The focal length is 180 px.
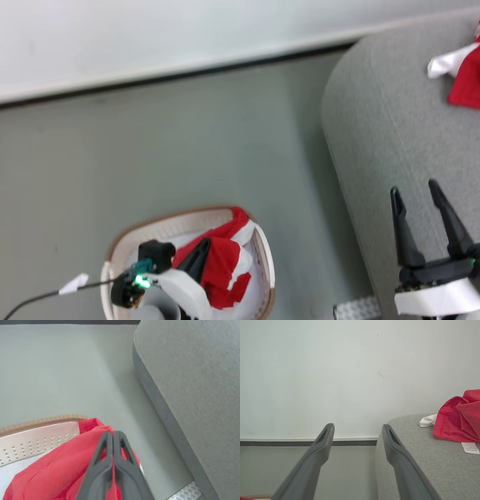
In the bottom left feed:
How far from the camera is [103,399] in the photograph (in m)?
0.54

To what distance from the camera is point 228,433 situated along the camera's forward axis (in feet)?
1.09

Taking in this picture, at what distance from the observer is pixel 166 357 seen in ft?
1.35

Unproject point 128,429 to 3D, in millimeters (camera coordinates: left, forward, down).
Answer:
(-24, 519, 58)

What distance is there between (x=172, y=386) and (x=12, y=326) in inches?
19.86

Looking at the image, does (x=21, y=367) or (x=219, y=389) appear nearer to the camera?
(x=219, y=389)

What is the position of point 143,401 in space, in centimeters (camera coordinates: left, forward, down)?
(-7.5, 59.5, -2.6)

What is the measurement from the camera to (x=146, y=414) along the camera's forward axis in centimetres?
57.5

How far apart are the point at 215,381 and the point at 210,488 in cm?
23.1

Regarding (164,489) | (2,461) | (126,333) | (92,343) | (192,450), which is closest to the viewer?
(2,461)

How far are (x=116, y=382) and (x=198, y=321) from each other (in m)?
0.30

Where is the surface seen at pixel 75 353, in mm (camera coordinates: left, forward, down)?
(145, 585, -184)

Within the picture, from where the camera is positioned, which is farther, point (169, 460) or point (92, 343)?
point (92, 343)

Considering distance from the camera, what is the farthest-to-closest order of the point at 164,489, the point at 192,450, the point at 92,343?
the point at 92,343, the point at 164,489, the point at 192,450

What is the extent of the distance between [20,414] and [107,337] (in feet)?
1.43

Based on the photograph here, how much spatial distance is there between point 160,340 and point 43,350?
348 millimetres

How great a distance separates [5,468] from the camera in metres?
0.31

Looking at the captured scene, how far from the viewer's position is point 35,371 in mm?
494

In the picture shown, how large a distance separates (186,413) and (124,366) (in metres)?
0.33

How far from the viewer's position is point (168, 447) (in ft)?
1.78

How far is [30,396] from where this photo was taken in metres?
0.45

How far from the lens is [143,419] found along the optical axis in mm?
561
